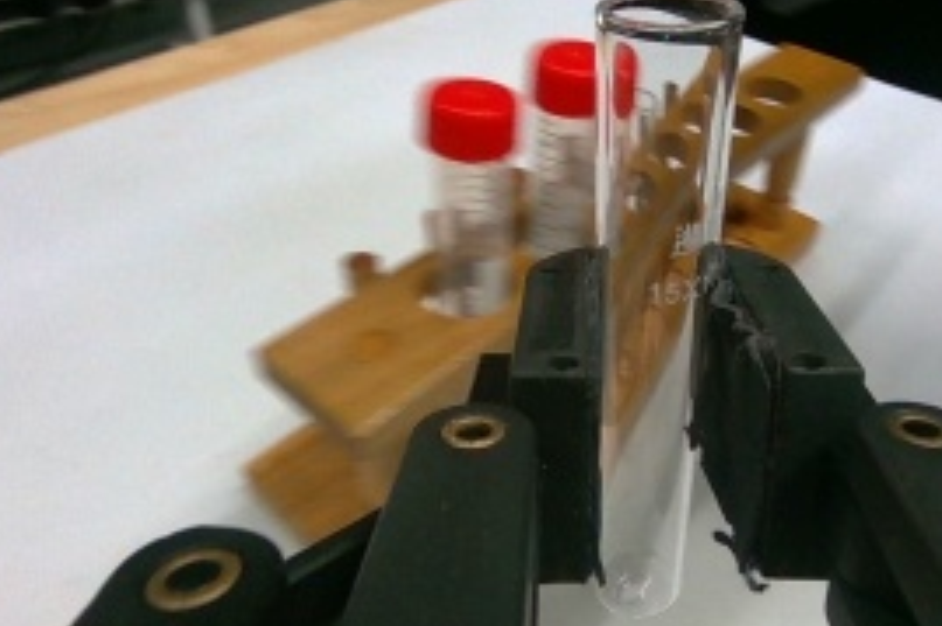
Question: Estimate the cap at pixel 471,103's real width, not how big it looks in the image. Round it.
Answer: Roughly 2cm.

